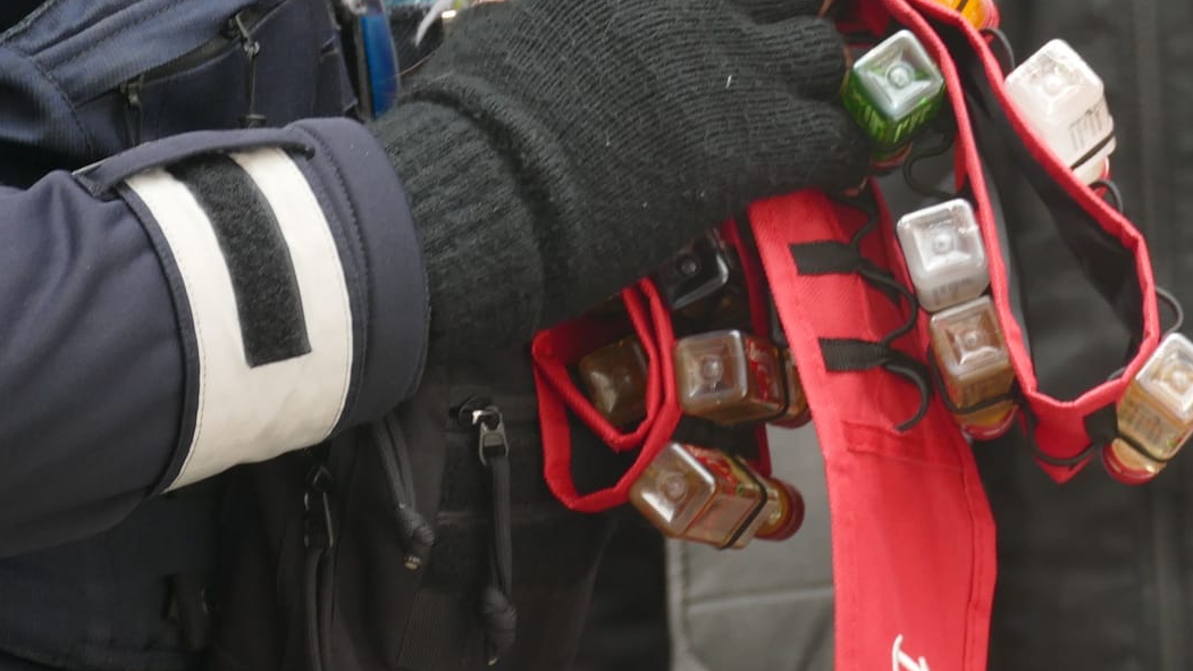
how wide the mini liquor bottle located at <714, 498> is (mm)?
28 mm

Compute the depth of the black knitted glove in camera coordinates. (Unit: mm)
836 mm

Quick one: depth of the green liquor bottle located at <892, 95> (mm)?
876 mm

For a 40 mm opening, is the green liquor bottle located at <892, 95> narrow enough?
Yes

